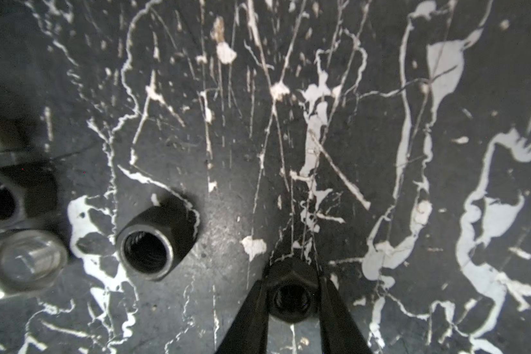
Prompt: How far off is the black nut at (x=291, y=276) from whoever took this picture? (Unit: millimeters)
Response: 85

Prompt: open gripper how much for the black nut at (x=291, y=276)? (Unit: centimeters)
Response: 2.0

